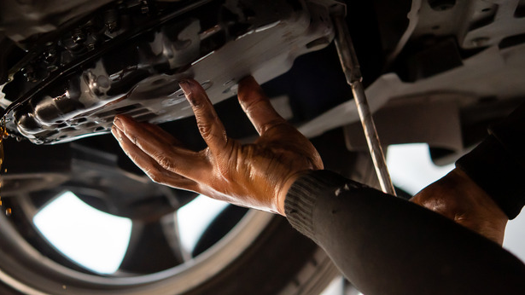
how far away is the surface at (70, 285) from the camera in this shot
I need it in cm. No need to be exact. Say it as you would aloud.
one hundred forty-one centimetres
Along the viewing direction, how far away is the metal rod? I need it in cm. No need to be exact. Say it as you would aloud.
one hundred three centimetres
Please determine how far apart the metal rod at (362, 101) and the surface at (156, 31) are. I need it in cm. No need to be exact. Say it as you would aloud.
twenty-five centimetres
